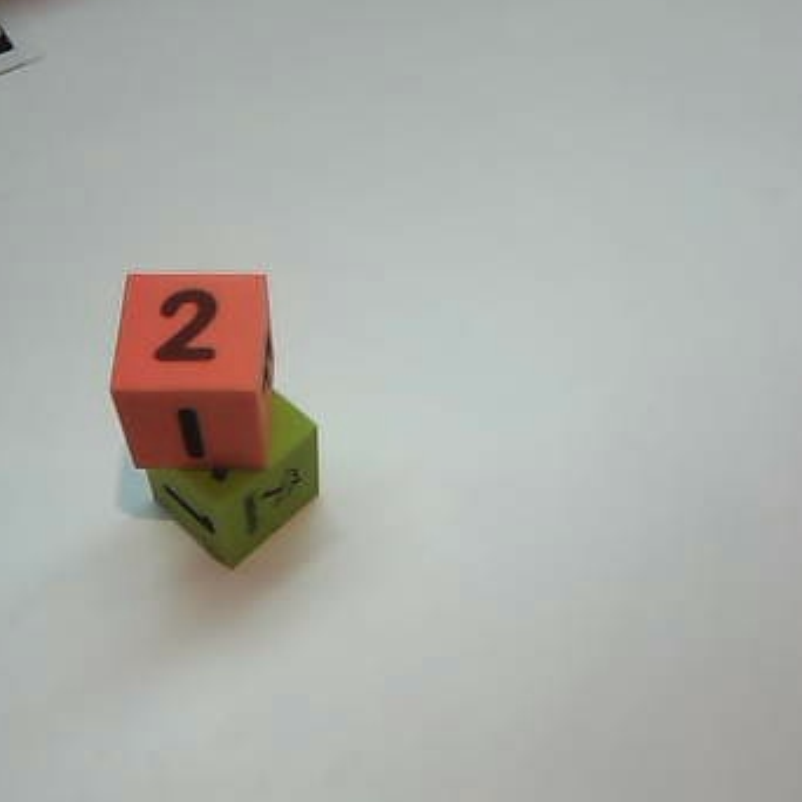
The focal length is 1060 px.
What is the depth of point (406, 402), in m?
0.47
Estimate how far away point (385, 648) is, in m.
0.42
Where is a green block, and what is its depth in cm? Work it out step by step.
Location: (228, 512)
Opposite edges: (183, 526), (306, 417)
Apparent size = √((306 - 183)² + (526 - 417)²) = 164 px
Real size ≈ 6.8 cm
Distance from the camera = focal length · real size / apparent size = 1060 · 6.8 / 164 = 44.0 cm
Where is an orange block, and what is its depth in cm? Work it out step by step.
Location: (191, 378)
Opposite edges: (191, 273), (191, 467)
Apparent size = 467 - 273 = 194 px
Real size ≈ 7.0 cm
Distance from the camera = focal length · real size / apparent size = 1060 · 7.0 / 194 = 38.2 cm
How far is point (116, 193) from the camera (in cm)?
54.5
